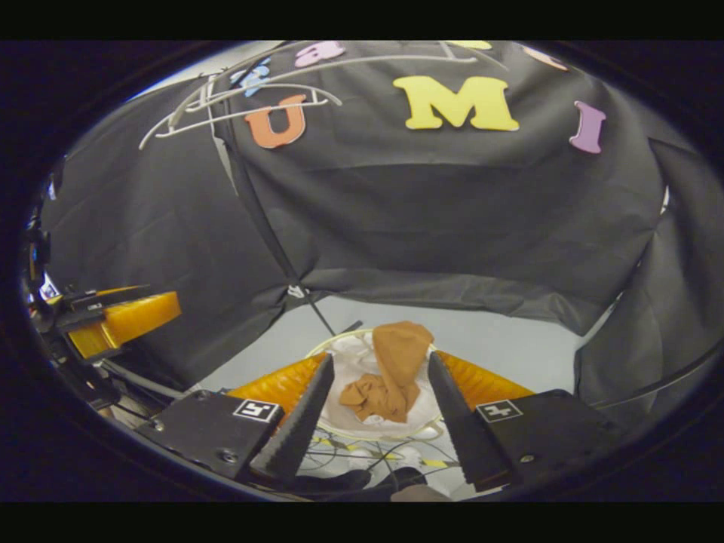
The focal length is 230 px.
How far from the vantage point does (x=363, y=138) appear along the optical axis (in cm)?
64.9

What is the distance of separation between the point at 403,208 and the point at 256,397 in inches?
34.03

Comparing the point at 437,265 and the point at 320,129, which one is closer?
the point at 320,129

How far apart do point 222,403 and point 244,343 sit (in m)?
1.467

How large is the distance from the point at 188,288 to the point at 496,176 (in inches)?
54.36

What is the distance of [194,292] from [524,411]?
124.4 centimetres

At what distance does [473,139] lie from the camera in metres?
0.495

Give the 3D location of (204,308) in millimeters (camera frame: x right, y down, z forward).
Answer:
(-857, 195, 973)

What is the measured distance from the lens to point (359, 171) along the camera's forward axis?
78.2 centimetres

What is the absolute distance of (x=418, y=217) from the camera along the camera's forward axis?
852mm

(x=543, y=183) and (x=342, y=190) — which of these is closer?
(x=543, y=183)

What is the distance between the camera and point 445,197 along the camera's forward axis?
0.723m

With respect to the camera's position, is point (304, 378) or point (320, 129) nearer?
point (304, 378)

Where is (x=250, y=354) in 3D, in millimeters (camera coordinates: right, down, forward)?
(-731, 578, 1241)

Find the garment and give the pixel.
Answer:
[387,373]

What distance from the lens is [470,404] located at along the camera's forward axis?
0.259 ft

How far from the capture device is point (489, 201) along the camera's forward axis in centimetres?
64.2

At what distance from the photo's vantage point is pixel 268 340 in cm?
129.8

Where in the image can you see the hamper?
(349, 423)
